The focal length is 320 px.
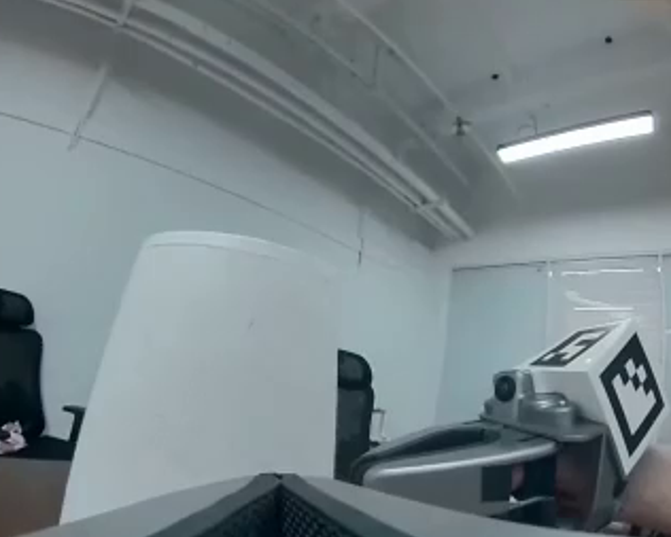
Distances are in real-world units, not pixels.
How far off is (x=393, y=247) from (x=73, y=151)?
2.989m

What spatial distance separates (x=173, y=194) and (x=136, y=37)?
3.325ft

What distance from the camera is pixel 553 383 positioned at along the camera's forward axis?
18.2 cm

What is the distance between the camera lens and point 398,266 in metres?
3.526

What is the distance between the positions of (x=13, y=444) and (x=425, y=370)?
3.765 meters

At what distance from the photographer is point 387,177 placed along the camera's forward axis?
285.7 centimetres

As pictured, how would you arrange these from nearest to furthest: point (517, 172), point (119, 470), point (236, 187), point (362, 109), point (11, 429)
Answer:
point (119, 470) < point (11, 429) < point (236, 187) < point (362, 109) < point (517, 172)

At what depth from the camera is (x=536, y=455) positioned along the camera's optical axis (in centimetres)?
14.4

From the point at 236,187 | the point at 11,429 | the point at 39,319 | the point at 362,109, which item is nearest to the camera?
the point at 11,429

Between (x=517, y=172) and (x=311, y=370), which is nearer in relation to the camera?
(x=311, y=370)

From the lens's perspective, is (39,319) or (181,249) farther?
(39,319)

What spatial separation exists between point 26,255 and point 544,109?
13.898 feet

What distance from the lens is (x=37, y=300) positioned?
1258 mm

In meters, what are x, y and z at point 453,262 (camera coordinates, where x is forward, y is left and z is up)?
(3.873, -1.414, 0.094)

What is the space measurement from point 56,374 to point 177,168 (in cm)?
149.0

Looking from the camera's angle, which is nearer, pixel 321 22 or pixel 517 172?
pixel 321 22

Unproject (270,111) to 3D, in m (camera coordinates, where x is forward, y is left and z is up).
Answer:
(2.148, 0.419, 1.111)

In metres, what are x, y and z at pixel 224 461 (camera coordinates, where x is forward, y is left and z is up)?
(0.100, 0.039, -0.071)

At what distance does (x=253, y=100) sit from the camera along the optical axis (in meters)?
2.055

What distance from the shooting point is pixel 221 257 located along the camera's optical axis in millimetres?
125

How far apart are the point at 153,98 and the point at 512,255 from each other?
3.618m

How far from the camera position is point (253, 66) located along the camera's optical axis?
1809mm

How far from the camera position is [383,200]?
3533mm
